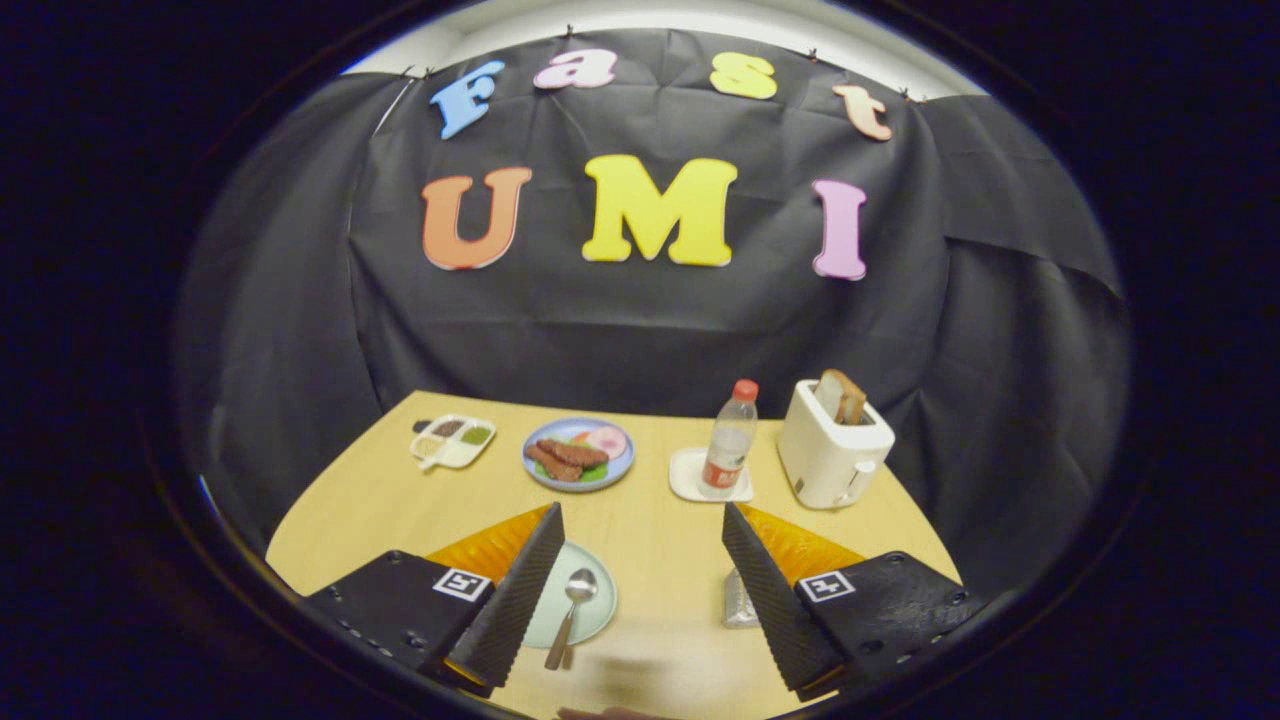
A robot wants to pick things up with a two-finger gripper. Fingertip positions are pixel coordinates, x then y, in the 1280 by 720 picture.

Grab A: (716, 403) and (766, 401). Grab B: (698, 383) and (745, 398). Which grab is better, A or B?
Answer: A

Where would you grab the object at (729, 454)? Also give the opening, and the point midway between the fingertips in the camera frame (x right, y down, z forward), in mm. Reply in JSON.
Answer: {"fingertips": [[714, 402], [768, 407]], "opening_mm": 71, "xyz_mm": [118, 53, 397]}

